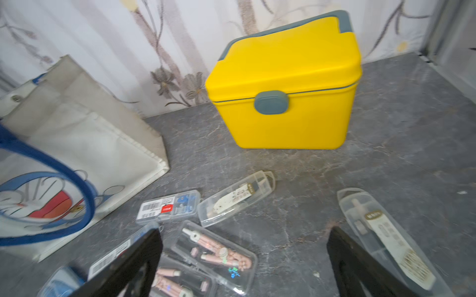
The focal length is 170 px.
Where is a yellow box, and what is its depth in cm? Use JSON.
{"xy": [283, 79], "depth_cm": 20.8}
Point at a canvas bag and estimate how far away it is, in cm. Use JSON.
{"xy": [68, 120], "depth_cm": 25.3}
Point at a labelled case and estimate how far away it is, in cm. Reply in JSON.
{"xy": [225, 261], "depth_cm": 23.3}
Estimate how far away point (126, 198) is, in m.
0.375
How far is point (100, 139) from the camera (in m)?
0.290
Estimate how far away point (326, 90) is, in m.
0.204
